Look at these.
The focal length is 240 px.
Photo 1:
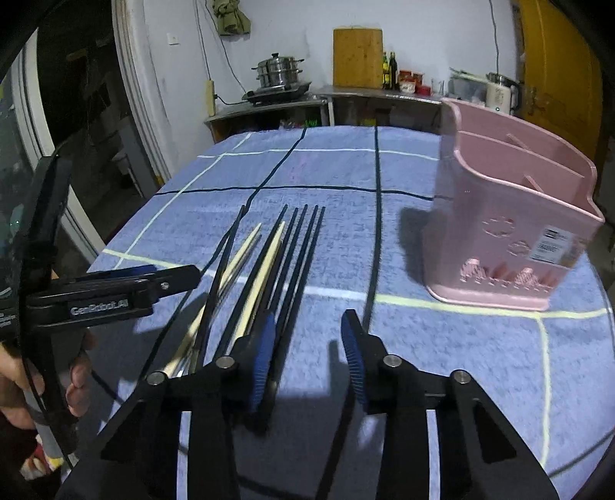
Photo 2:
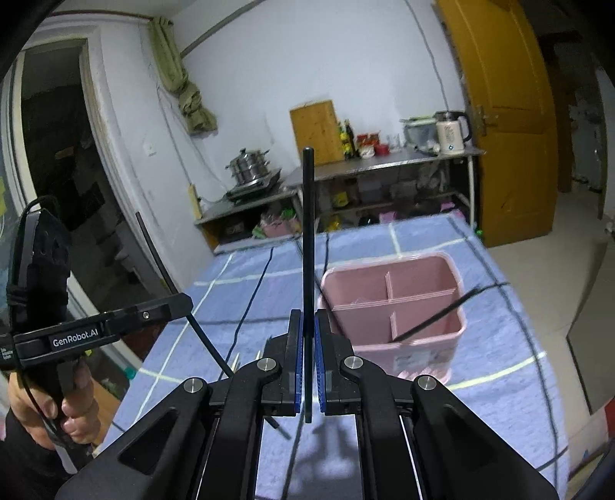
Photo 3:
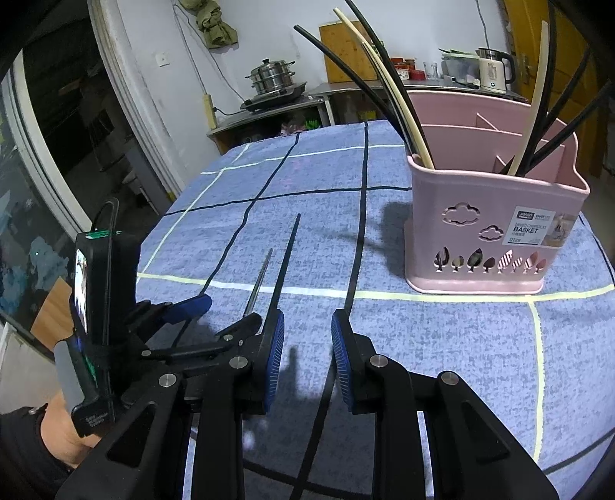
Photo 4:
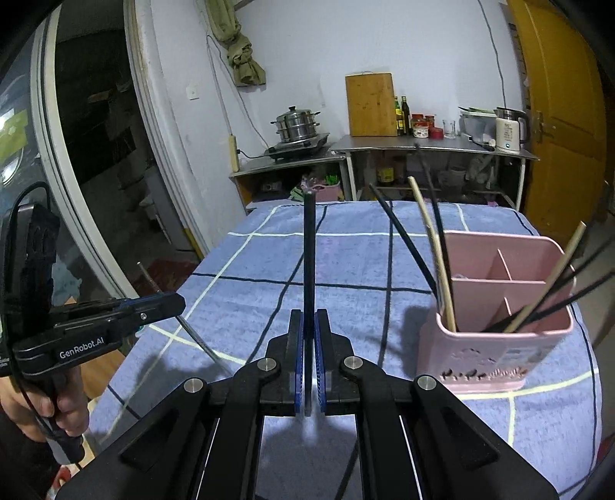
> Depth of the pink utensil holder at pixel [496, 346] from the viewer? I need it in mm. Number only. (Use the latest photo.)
132
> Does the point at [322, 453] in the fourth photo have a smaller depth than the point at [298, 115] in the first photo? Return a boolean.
true
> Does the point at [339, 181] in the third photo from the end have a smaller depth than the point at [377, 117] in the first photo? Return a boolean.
false
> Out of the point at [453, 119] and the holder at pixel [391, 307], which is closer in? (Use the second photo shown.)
holder at pixel [391, 307]
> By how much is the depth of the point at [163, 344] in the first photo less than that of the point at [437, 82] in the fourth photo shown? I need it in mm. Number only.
833
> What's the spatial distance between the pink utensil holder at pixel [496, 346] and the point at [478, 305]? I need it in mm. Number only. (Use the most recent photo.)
47
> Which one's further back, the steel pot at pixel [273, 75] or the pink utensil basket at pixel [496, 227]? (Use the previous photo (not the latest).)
steel pot
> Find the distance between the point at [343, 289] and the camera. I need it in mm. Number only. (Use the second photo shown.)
290
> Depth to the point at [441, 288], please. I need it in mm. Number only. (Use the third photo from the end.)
250
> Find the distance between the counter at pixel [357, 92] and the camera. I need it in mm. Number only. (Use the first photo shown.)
974
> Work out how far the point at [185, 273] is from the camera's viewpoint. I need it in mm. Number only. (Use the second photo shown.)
1373
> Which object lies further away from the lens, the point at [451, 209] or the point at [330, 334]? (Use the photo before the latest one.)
point at [330, 334]
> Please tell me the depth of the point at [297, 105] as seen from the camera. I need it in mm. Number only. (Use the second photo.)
1386
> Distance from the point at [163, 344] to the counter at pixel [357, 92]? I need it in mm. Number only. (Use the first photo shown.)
1289
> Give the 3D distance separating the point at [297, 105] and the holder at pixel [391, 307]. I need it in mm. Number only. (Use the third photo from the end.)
1599
